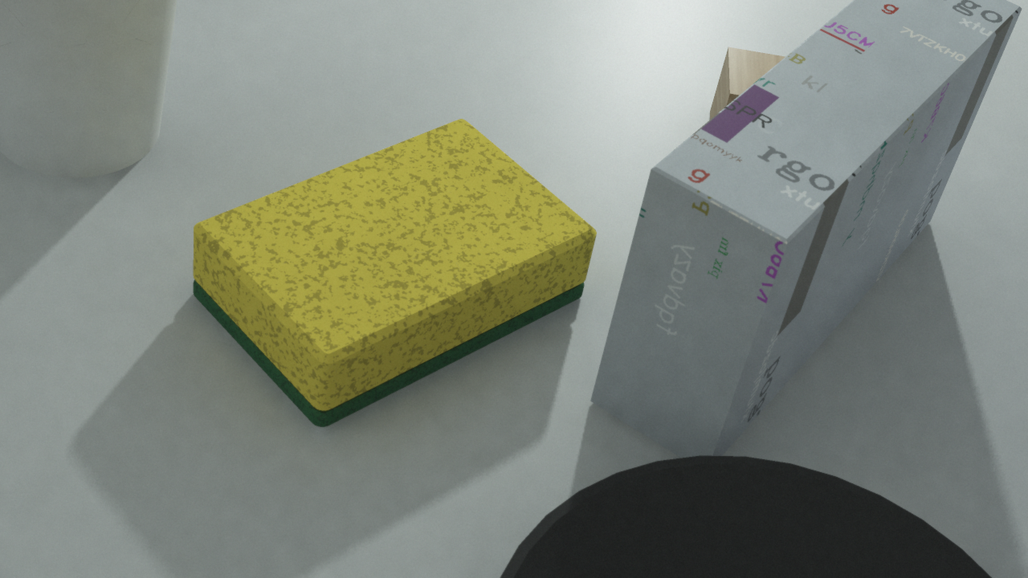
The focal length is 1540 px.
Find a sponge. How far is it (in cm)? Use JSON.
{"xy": [389, 267], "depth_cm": 45.2}
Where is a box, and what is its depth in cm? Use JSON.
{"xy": [790, 213], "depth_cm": 39.7}
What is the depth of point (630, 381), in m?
0.449
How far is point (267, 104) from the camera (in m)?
0.548
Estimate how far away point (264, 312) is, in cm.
43.9
